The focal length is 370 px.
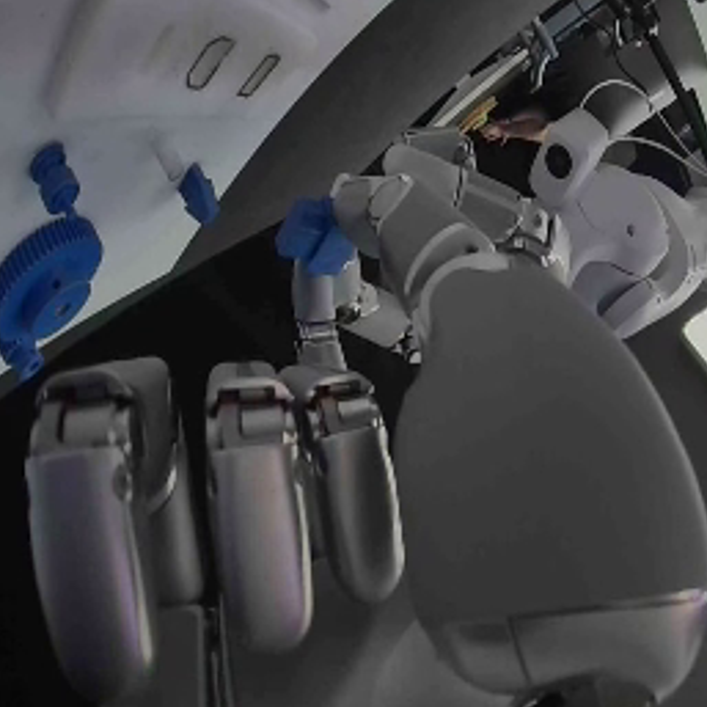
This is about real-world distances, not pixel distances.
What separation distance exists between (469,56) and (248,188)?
1.188 ft

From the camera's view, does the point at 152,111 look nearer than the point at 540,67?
Yes

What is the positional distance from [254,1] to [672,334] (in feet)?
9.67

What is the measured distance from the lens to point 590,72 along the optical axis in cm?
118.2

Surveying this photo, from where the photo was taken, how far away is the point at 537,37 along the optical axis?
1.07 m

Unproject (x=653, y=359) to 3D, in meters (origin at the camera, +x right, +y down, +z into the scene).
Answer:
(2.079, 0.059, 2.025)

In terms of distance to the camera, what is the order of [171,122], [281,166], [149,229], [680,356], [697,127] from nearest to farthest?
[171,122] < [149,229] < [281,166] < [697,127] < [680,356]

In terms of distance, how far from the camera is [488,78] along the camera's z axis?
134.7 cm

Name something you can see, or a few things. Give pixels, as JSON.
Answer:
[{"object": "blue gear", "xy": [31, 281]}]

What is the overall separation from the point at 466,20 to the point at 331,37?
0.739 ft

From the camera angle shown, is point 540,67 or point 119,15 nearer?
point 119,15

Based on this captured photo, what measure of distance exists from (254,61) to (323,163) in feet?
0.99

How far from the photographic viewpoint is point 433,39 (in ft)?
1.01

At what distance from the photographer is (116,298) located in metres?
0.26

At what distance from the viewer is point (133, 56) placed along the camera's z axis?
0.296 ft

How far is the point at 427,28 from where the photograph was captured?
0.901ft

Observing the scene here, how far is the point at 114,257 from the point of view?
20.2 centimetres

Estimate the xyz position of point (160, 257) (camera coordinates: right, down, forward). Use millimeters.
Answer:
(-151, -57, 266)
